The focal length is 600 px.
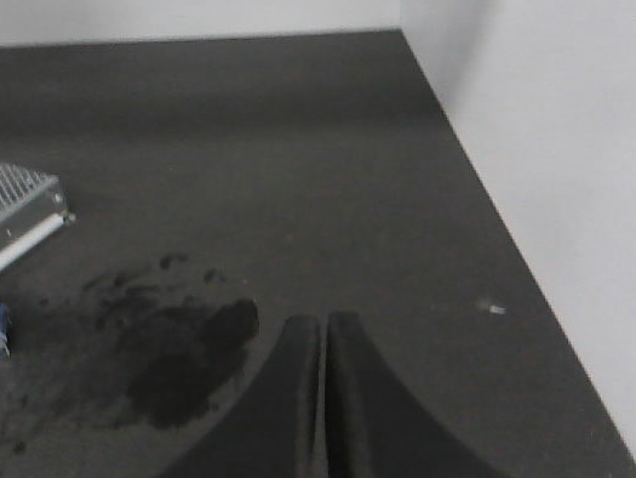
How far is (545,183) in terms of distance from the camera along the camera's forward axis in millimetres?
409

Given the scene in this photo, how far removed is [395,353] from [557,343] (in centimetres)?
10.4

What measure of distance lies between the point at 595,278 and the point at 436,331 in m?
0.10

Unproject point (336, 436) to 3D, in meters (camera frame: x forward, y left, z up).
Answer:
(0.098, -0.003, -0.031)

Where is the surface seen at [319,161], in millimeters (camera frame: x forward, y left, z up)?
(577, -1, 75)

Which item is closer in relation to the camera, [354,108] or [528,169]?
[528,169]

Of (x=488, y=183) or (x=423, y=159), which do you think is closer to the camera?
(x=488, y=183)

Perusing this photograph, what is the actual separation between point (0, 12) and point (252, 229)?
599 mm

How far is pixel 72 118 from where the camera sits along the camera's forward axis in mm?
669

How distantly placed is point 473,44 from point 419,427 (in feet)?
1.70

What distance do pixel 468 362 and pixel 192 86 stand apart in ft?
1.65

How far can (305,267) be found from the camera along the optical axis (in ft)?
1.49

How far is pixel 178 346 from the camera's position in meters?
0.40

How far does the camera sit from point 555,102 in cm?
38.6

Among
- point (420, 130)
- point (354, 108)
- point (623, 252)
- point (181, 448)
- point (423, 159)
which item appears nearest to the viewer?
point (623, 252)

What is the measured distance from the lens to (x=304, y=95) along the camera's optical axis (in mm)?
699

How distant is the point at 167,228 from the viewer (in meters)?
0.50

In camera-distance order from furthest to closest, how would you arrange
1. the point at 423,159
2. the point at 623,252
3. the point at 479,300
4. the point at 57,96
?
1. the point at 57,96
2. the point at 423,159
3. the point at 479,300
4. the point at 623,252

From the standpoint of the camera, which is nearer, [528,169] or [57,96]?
[528,169]

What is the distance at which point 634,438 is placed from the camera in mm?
324

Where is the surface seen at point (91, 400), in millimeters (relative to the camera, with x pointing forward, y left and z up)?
(367, 135, -96)

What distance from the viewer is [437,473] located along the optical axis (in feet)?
0.22

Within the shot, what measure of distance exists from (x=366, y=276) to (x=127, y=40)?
608mm
